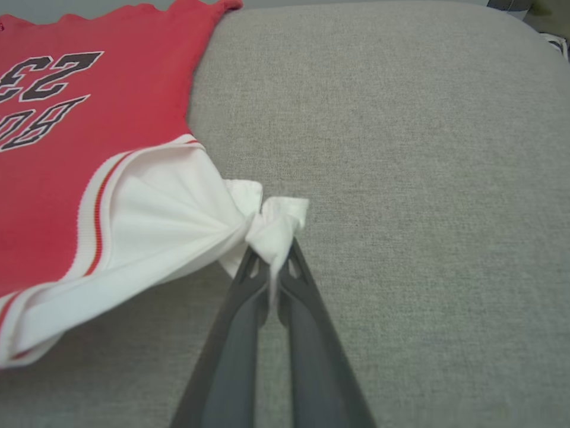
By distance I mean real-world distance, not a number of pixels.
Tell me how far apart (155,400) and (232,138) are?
0.15 m

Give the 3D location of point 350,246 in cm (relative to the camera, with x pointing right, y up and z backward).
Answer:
(3.4, -1.7, -15.4)

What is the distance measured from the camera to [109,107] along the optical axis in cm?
20.0

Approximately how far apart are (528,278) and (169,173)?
18.7cm

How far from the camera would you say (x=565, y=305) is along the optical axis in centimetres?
14.3

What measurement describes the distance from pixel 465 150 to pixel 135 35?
0.30 meters

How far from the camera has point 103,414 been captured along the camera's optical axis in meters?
0.12

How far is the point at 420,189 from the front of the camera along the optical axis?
173 mm

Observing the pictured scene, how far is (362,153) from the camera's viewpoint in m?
0.19

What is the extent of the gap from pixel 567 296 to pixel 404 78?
0.566 feet

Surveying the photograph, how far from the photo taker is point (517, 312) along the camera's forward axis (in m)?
0.14

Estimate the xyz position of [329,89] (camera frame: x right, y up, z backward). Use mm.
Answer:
(33, 93, -221)

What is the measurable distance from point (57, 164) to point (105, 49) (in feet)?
0.50

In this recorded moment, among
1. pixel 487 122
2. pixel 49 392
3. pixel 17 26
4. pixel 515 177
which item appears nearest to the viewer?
pixel 49 392

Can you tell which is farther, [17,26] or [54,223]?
[17,26]

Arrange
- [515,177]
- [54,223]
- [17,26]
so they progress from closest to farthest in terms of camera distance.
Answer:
[54,223]
[515,177]
[17,26]

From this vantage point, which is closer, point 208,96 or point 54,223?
point 54,223

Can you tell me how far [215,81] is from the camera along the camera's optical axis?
0.23 m

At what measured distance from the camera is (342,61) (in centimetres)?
24.2

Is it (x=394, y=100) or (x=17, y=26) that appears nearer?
(x=394, y=100)

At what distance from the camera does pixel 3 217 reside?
0.14 metres

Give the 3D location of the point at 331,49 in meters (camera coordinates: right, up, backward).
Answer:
(0.040, 0.143, -0.254)

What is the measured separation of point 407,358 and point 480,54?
0.26 metres
